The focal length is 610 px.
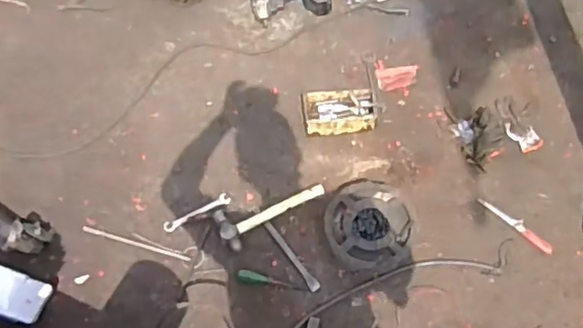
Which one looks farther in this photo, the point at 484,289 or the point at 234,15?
the point at 234,15

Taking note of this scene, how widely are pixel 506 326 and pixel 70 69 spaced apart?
4.668 ft

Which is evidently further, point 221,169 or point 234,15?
point 234,15

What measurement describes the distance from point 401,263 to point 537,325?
0.386 metres

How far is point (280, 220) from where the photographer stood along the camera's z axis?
1.630 metres

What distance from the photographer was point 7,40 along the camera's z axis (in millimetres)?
1944

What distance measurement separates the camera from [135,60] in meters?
1.910

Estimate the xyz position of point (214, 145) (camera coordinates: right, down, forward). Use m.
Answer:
(-0.207, -0.048, 1.760)

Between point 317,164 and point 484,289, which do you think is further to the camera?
point 317,164

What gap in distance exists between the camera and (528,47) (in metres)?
1.878

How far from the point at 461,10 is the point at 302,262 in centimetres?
100.0

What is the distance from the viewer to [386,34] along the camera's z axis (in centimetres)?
192.6

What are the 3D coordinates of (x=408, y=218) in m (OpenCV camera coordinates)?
(0.308, 0.143, 1.567)

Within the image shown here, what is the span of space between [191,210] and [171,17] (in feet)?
2.136

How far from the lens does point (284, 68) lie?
187.2 centimetres

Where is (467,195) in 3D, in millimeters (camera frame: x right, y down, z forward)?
(499, 88, 1673)

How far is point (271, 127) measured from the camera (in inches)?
70.25

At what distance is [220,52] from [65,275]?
2.504 ft

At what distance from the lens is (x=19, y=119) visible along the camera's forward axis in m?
1.820

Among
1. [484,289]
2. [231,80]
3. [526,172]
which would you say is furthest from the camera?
[231,80]

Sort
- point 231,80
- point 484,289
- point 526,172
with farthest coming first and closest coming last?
point 231,80, point 526,172, point 484,289

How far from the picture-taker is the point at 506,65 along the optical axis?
184.5cm

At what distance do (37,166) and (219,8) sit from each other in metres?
0.705
